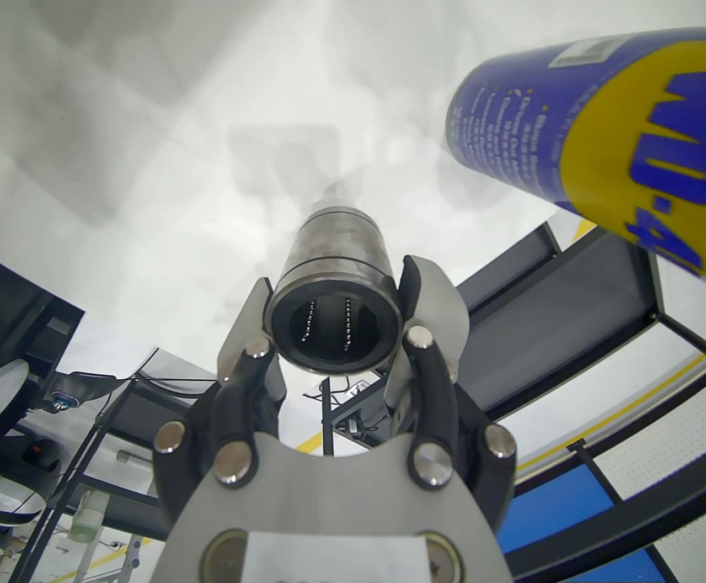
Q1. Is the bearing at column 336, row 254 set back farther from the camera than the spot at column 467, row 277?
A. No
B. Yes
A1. A

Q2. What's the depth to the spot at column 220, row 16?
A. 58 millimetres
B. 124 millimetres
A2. B

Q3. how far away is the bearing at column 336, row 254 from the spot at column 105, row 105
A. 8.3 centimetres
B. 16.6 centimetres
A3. B

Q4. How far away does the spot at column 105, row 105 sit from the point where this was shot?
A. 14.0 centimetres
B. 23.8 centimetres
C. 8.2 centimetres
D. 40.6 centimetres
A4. A

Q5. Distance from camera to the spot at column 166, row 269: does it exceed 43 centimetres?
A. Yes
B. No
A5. B

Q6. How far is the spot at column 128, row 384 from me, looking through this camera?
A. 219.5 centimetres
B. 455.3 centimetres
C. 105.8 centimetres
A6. C

